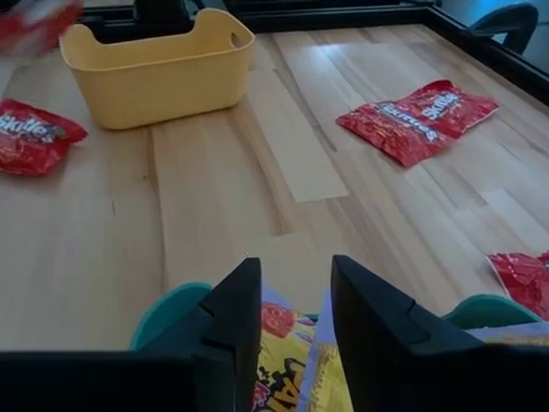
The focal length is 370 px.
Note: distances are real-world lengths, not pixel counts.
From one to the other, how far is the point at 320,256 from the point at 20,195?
0.692 feet

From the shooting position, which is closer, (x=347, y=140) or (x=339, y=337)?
(x=339, y=337)

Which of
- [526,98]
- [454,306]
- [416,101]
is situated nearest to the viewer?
[454,306]

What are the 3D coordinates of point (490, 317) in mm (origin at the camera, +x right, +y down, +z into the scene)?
(84, 44, 150)

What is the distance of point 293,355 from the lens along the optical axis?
137 mm

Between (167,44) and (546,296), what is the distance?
1.184ft

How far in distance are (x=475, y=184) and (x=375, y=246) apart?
4.34 inches

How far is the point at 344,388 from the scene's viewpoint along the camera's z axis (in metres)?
0.12

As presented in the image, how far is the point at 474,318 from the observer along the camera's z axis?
0.15 m

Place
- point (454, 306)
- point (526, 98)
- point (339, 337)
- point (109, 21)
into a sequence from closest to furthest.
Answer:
point (339, 337) → point (454, 306) → point (526, 98) → point (109, 21)

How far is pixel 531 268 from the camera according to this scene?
0.735 feet

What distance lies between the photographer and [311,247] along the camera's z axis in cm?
23.6

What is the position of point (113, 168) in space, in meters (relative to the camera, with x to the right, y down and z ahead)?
(-0.122, -0.028, 0.275)

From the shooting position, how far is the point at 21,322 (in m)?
0.18

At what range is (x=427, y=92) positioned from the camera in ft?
1.25

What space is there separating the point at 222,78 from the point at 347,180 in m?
0.14

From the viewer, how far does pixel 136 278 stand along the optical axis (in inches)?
8.26

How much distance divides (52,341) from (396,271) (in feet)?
0.64

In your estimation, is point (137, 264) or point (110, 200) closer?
point (137, 264)

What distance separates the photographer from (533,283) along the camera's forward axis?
0.22 meters

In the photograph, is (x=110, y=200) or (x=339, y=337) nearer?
(x=339, y=337)

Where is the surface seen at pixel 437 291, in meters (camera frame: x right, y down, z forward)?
(0.094, 0.049, 0.220)

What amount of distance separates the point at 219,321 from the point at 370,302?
0.03m
